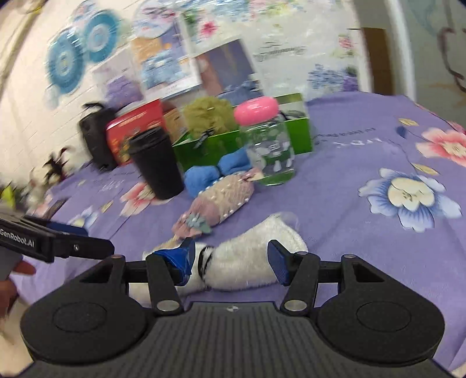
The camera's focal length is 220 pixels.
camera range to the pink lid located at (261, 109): 27 cm.
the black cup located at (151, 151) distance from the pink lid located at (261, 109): 19 cm.
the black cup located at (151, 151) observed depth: 33 cm.
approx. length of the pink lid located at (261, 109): 6 cm.
